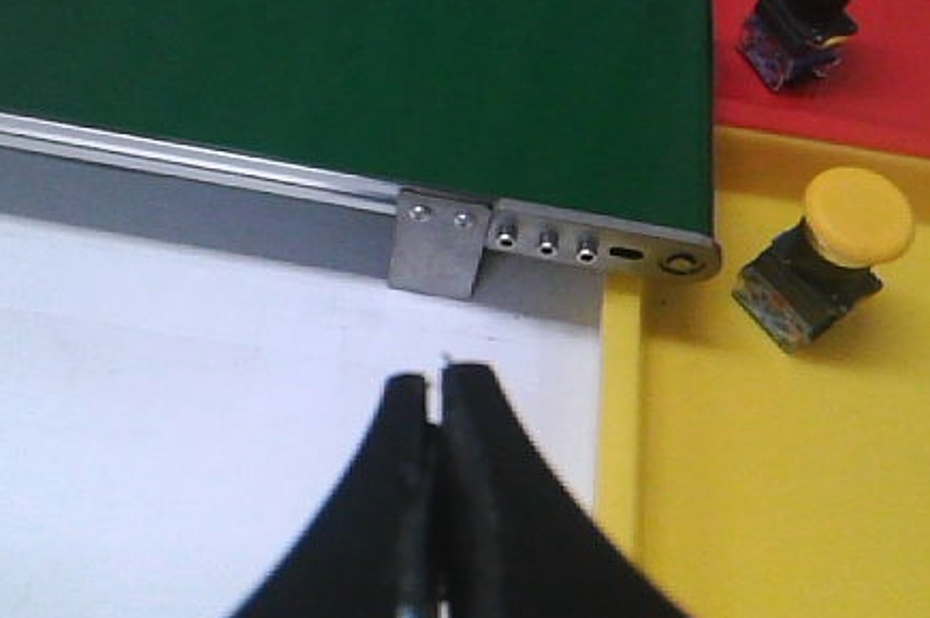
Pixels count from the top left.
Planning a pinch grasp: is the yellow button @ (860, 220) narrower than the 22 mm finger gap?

No

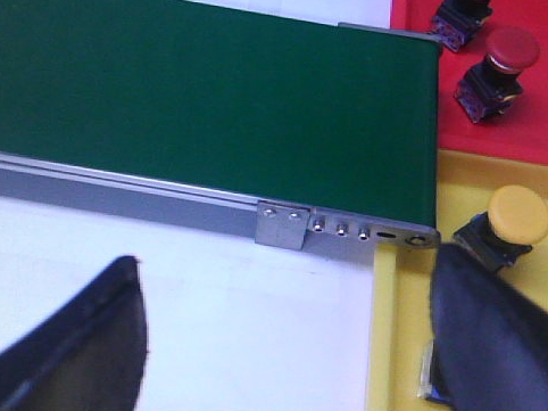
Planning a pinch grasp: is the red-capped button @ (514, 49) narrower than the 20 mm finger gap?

No

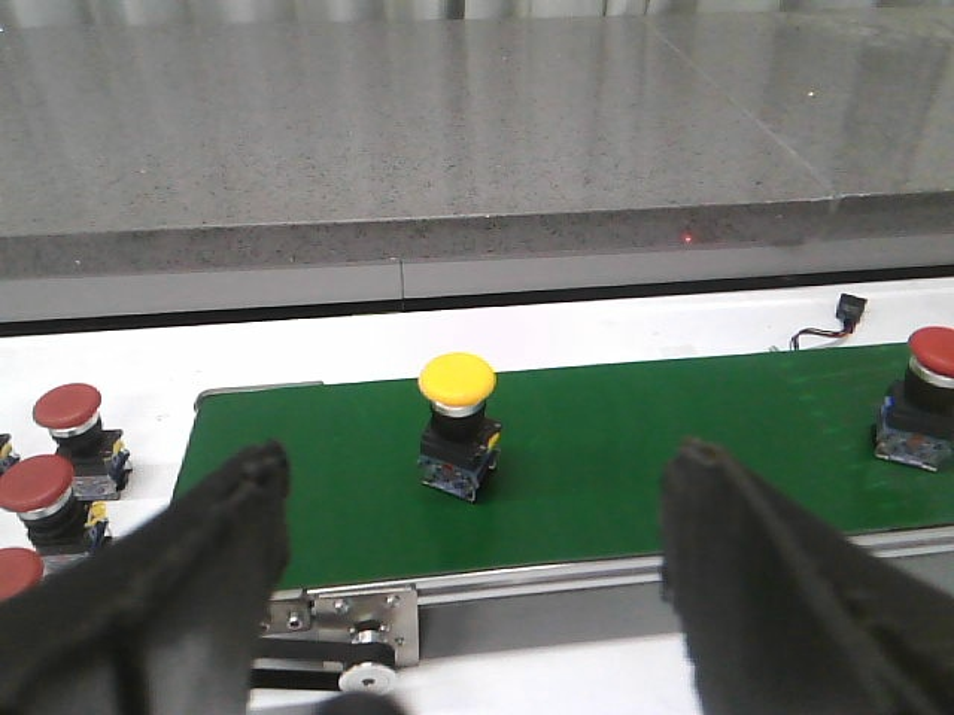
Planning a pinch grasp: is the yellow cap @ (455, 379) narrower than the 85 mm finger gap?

Yes

